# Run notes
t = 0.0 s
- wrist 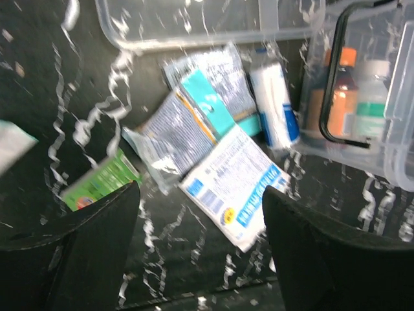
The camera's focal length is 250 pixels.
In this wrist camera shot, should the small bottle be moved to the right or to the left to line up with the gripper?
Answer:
Left
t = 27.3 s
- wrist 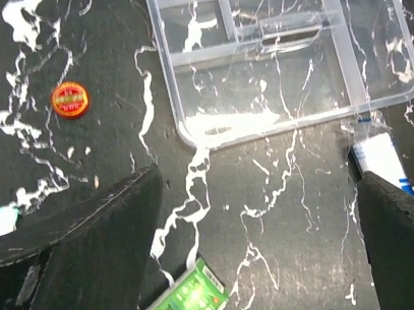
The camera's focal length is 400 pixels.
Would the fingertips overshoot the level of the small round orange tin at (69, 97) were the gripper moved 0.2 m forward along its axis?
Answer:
Yes
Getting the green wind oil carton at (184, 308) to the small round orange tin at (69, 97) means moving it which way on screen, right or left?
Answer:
Left
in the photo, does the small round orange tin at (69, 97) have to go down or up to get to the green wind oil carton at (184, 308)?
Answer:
Down
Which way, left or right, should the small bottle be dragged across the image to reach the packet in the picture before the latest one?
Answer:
Left
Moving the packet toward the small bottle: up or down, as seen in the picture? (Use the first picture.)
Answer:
Up
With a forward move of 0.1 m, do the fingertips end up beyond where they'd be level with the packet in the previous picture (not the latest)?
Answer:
Yes
